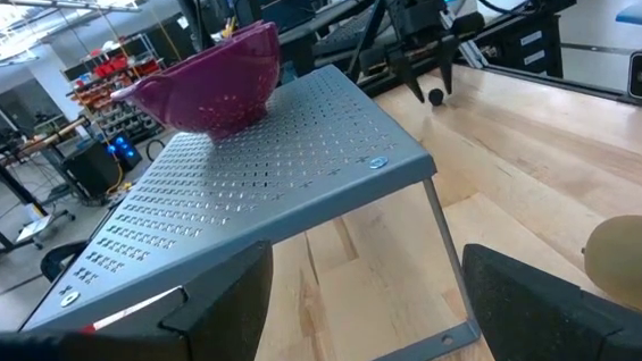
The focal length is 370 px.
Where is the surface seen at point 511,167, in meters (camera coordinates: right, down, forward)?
(0.199, -0.014, 0.374)

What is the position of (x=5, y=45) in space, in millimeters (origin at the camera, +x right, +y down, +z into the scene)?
(-2738, -1166, 3315)

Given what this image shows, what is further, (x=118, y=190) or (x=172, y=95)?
(x=118, y=190)

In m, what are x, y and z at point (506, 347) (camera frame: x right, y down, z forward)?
(0.043, 0.039, 0.082)

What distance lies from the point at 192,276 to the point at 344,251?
8.34 inches

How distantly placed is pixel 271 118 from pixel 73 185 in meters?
3.37

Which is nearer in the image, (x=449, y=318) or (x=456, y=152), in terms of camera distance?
(x=449, y=318)

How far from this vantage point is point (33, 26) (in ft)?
10.93

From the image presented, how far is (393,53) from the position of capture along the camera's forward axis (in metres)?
0.55

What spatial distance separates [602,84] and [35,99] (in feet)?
14.01

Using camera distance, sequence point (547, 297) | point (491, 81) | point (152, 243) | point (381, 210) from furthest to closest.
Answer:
point (491, 81) → point (381, 210) → point (152, 243) → point (547, 297)

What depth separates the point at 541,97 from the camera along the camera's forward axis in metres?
0.47

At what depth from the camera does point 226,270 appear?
8.4 cm

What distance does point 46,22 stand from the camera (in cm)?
334.3

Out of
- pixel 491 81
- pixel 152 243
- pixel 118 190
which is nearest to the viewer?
pixel 152 243

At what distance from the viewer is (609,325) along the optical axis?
5.8 cm

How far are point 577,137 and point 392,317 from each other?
27.9 centimetres

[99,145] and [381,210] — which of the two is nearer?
[381,210]

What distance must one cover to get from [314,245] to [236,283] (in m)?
0.31

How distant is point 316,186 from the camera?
174mm

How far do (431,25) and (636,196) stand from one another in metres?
0.34

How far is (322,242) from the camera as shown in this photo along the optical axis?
38.6 cm

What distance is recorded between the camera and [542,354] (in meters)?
0.07
